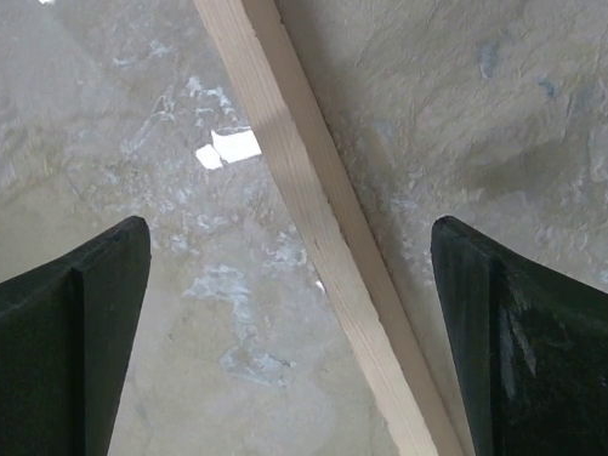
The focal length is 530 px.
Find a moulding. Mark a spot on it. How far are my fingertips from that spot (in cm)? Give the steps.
Where the fingertips would meet: pixel (290, 227), depth ≈ 15.0 cm
Moulding: pixel (257, 80), depth ≈ 15.9 cm
Ahead = object depth - fingertip depth = 15.9 - 15.0 = 0.9 cm
Right of the fingertips ≈ -1.0 cm
Down from the fingertips ≈ -4.3 cm
Straight-line distance = √(ahead² + right² + down²) = √(0.9² + (-1.0)² + (-4.3)²) = 4.5 cm
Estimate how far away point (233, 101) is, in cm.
18.1
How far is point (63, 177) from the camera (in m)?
0.22
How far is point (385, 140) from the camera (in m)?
0.17
